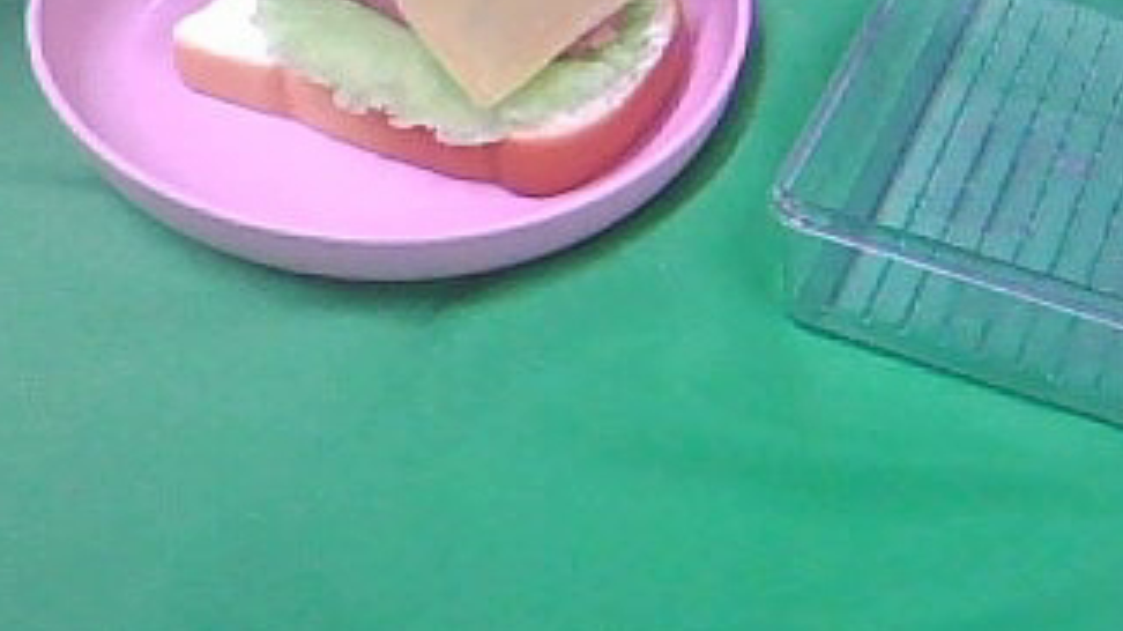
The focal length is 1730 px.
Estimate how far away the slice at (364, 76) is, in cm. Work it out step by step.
True span ≈ 14.3 cm
Opposite edges: (179, 67), (671, 93)
Span in the image = √((671 - 179)² + (93 - 67)²) = 493 px
Distance = focal length × true span / span in the image = 1730 × 14.3 / 493 = 50.2 cm
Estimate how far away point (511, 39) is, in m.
0.487
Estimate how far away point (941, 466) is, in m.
0.442
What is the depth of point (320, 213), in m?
0.484
